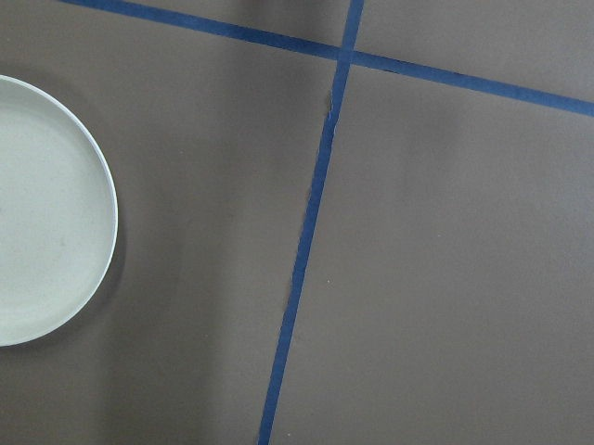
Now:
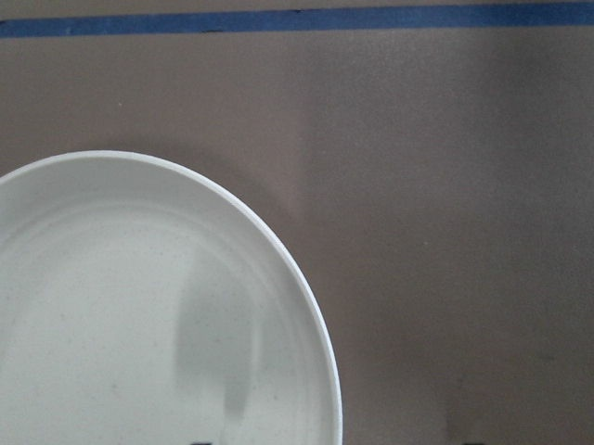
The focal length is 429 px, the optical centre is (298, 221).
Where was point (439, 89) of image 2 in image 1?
[199, 68]
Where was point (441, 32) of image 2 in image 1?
[204, 35]
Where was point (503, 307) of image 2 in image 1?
[214, 188]
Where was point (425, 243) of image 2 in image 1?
[180, 151]
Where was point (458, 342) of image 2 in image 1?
[190, 203]
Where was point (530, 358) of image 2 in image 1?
[222, 214]
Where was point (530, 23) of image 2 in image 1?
[251, 41]
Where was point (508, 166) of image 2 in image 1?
[227, 117]
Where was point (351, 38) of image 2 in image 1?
[155, 27]
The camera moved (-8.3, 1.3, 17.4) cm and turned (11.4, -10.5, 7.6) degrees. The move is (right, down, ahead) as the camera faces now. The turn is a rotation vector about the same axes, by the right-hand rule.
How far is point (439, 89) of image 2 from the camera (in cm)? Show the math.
Same point in image 1: (199, 68)
Lens distortion: small
Without the rotation = (199, 68) rotated by (-11.4, 10.5, -7.6) degrees = (270, 170)
Disparity in x = 270 - 439 = -169 px
Pixels from centre = 270 - 298 = -28 px
Depth = (focal length · move right - pixels from centre · move ahead) / disparity = (429 · (-8.3) - (-28) · 17.4) / (-169) = (-3560.7 - (-487.2)) / (-169) = -3073.5 / (-169) = 18.2 cm
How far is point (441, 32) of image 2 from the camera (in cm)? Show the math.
Same point in image 1: (204, 35)
Lens distortion: small
Without the rotation = (204, 35) rotated by (-11.4, 10.5, -7.6) degrees = (271, 140)
Disparity in x = 271 - 441 = -170 px
Pixels from centre = 271 - 298 = -27 px
Depth = (focal length · move right - pixels from centre · move ahead) / disparity = (429 · (-8.3) - (-27) · 17.4) / (-170) = (-3560.7 - (-469.8)) / (-170) = -3090.9 / (-170) = 18.2 cm
